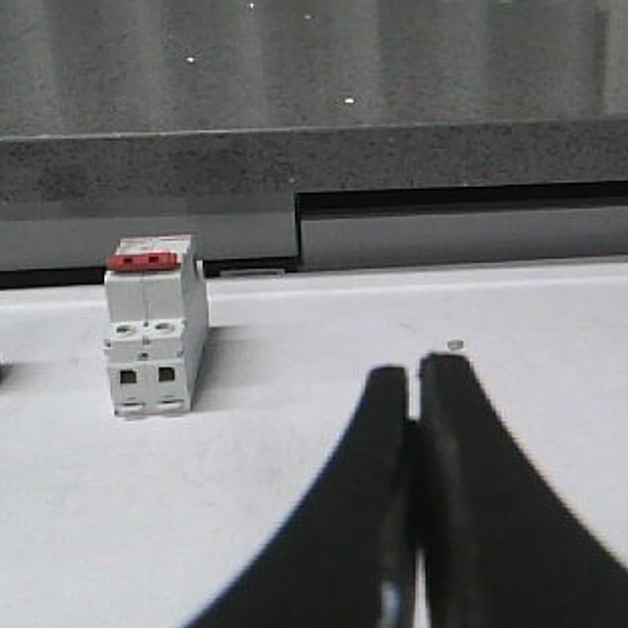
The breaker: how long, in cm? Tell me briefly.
About 8.2 cm, I think.
